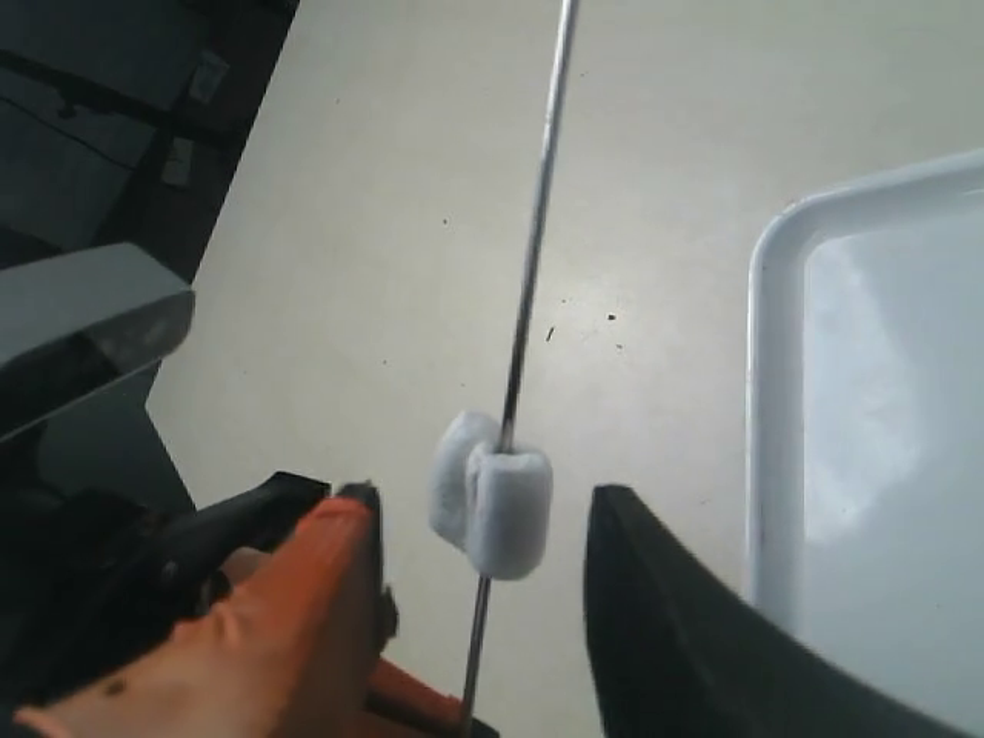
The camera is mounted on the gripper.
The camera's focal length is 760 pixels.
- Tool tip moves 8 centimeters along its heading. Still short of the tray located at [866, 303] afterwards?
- Yes.
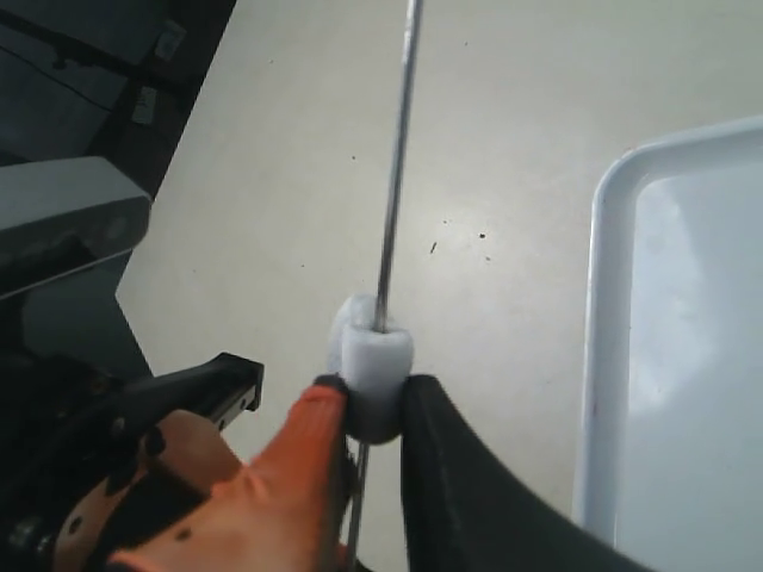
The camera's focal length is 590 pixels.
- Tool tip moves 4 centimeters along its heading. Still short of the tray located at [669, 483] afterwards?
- Yes.
